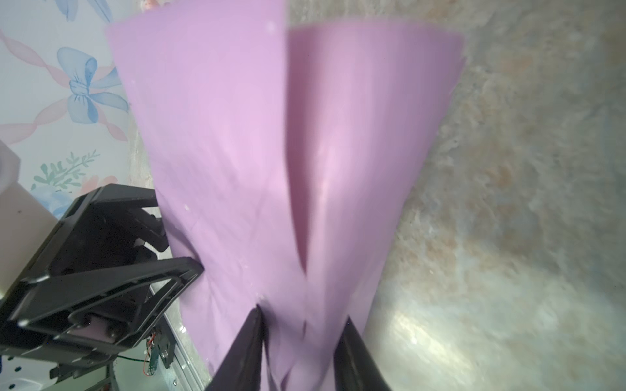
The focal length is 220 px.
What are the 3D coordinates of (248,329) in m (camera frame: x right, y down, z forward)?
(-0.017, 0.045, 0.079)

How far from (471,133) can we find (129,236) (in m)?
0.249

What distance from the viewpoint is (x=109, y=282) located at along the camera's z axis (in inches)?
4.67

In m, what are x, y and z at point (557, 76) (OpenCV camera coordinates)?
(0.115, -0.049, 0.097)

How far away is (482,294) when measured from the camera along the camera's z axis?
0.118 m

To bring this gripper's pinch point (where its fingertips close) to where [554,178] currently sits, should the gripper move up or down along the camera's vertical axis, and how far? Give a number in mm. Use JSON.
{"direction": "up", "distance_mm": 58}

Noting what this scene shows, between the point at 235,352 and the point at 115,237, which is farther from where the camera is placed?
the point at 115,237

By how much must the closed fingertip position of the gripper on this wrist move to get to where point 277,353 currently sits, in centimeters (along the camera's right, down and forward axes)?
(-0.7, 1.1, -0.4)

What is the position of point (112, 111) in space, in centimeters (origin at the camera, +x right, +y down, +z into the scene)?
(-45.0, -19.2, 53.7)

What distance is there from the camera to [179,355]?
15.52 inches

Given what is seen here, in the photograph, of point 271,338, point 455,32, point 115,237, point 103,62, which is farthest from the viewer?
point 103,62

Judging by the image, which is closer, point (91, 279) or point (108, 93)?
point (91, 279)

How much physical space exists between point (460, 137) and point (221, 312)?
0.560 feet

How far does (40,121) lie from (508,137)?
738 mm

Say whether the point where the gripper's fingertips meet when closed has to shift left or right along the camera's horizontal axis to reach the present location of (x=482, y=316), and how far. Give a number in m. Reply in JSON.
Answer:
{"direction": "right", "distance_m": 0.101}

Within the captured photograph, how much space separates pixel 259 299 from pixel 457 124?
132 mm

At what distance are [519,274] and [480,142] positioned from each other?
0.210 feet

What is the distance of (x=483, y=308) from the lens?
0.118 metres

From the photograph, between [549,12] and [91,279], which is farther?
[91,279]

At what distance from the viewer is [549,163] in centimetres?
10.0

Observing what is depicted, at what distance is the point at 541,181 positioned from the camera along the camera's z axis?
0.102 meters

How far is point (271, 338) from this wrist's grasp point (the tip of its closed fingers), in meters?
0.011

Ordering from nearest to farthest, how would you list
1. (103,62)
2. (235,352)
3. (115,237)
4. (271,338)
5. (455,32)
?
(235,352) < (271,338) < (455,32) < (115,237) < (103,62)

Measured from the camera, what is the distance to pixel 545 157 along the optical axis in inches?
3.94

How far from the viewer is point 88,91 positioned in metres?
0.495

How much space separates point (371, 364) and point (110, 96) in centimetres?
71.0

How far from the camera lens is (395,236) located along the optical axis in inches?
5.68
